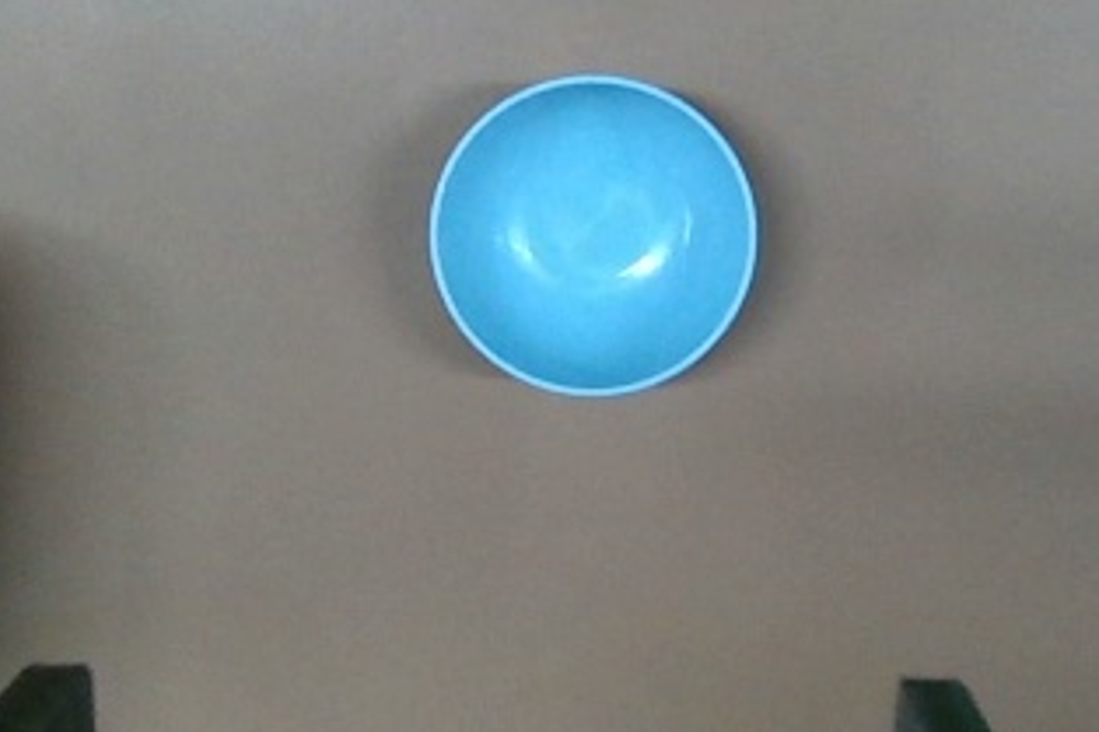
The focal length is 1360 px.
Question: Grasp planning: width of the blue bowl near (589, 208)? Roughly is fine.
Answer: The blue bowl near (589, 208) is roughly 137 mm across.

